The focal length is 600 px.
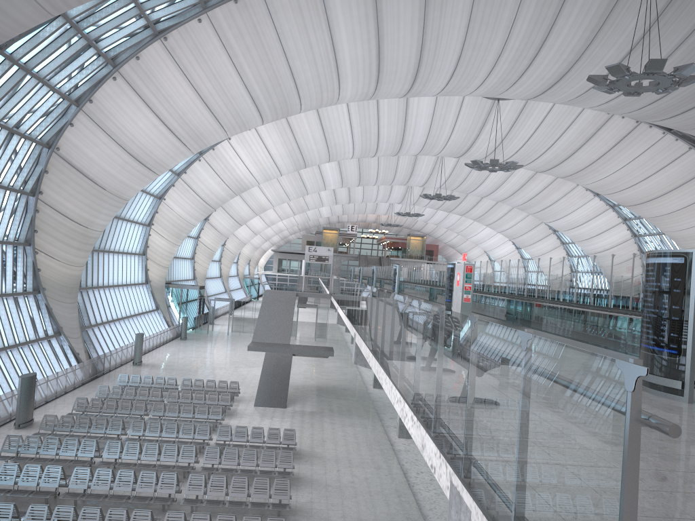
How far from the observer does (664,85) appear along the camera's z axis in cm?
2272

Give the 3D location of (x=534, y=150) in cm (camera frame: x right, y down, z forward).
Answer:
(1489, -873, 4793)

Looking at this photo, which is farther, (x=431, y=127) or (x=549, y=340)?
(x=431, y=127)

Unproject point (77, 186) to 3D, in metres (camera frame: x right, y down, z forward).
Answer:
(-12.48, -3.41, 27.84)

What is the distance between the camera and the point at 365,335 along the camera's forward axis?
11143mm

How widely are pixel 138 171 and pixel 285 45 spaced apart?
31.7 ft

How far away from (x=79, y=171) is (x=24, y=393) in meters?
10.8

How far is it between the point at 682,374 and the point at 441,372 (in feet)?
14.3

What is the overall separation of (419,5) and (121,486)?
21344 millimetres

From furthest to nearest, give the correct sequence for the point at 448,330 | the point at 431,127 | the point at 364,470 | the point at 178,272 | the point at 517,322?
the point at 178,272, the point at 431,127, the point at 364,470, the point at 517,322, the point at 448,330

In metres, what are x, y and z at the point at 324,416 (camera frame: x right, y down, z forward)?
(-0.98, 6.71, 25.81)

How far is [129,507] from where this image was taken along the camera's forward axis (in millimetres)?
15003

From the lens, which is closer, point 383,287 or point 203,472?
point 203,472

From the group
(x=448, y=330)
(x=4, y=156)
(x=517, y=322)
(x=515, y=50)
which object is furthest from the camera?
(x=515, y=50)

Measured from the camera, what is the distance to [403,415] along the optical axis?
636 cm

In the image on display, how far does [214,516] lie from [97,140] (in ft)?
60.5

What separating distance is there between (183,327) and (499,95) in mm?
28828

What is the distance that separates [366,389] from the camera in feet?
109

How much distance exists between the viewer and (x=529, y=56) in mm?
28948

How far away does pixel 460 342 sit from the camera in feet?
13.6

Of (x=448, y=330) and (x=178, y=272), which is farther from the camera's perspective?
(x=178, y=272)

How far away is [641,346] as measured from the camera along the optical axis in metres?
8.23

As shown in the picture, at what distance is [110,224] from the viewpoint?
37.3 meters
